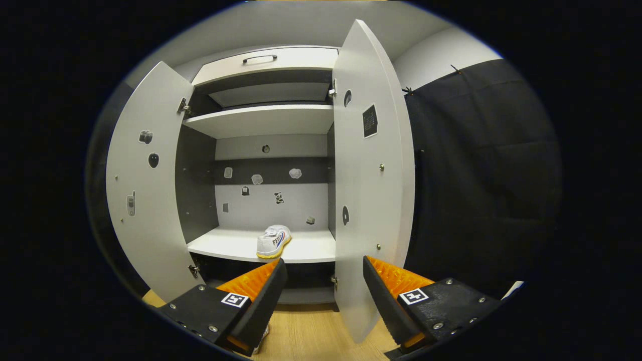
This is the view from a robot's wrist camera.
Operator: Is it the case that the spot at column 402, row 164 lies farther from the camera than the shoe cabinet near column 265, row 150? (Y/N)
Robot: N
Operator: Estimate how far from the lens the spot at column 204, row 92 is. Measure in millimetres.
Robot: Estimated at 384 mm.
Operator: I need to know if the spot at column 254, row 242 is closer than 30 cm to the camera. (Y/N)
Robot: N
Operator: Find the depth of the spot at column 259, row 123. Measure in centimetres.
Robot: Its depth is about 47.9 cm.
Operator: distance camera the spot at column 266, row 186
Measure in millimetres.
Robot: Around 636 mm.
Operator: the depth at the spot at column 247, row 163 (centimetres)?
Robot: It's roughly 62.1 cm from the lens.
